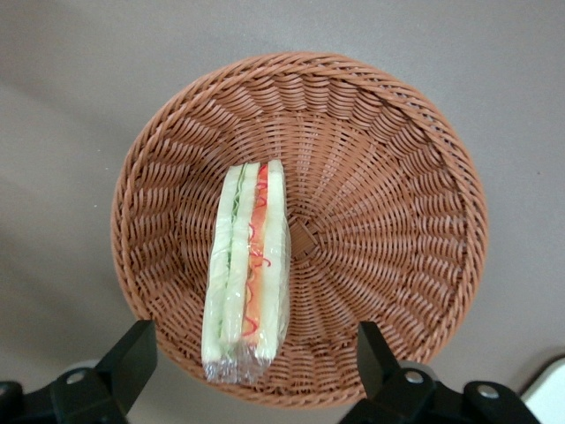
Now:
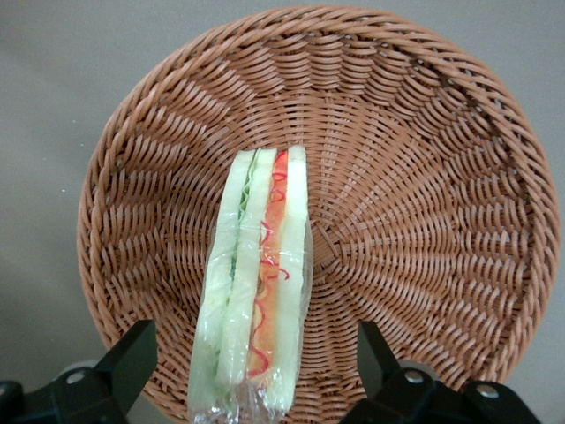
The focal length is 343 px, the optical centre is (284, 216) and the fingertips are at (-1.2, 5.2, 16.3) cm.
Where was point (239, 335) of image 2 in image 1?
[233, 308]
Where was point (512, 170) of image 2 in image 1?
[447, 168]
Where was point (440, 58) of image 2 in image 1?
[379, 86]
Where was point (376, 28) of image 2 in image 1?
[326, 67]
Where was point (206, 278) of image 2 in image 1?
[209, 269]
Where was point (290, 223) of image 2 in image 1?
[270, 223]
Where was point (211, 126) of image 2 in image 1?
[207, 147]
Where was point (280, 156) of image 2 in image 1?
[262, 169]
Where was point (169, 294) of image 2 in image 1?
[186, 283]
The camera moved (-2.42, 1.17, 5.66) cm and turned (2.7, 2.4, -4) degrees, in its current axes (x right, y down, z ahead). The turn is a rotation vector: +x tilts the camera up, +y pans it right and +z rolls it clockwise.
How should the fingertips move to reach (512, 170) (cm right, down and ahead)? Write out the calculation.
Same point in image 1: (447, 168)
Lens distortion: small
With the camera's turn undone = (447, 168) rotated by (-2.7, -2.4, 4) degrees = (431, 196)
Parallax in x = 431 − 512 = -81 px
Pixels from centre = 431 − 284 = 147 px
Depth = (focal length × move right − pixels from centre × move ahead) ÷ parallax = (343 × (-2.42) − 147 × 5.66) ÷ (-81) = (-830.06 − 832.02) ÷ (-81) = -1662.08 ÷ (-81) = 20.5 cm
Right of the camera = (x − centre x) × depth ÷ focal length = (512 − 284) × 20.5 ÷ 343 = 13.6 cm
Down from the camera = (y − centre y) × depth ÷ focal length = (170 − 216) × 20.5 ÷ 343 = -2.7 cm
Offset = (right, down, depth) − fingertips = (13.6, -2.7, 20.5) − (-1.2, 5.2, 16.3) = (14.8, -7.9, 4.2) cm
Would the fingertips close on that exact spot? no
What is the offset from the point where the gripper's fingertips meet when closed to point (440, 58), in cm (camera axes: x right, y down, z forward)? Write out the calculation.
Same point in image 1: (379, 86)
Lens distortion: small
With the camera's turn undone = (379, 86) rotated by (-2.7, -2.4, 4) degrees = (370, 112)
Parallax in x = 370 − 440 = -70 px
Pixels from centre = 370 − 284 = 86 px
Depth = (focal length × move right − pixels from centre × move ahead) ÷ parallax = (343 × (-2.42) − 86 × 5.66) ÷ (-70) = (-830.06 − 486.76) ÷ (-70) = -1316.82 ÷ (-70) = 18.8 cm
Right of the camera = (x − centre x) × depth ÷ focal length = (440 − 284) × 18.8 ÷ 343 = 8.6 cm
Down from the camera = (y − centre y) × depth ÷ focal length = (58 − 216) × 18.8 ÷ 343 = -8.7 cm
Offset = (right, down, depth) − fingertips = (8.6, -8.7, 18.8) − (-1.2, 5.2, 16.3) = (9.8, -13.9, 2.5) cm
Would the fingertips close on that exact spot? no
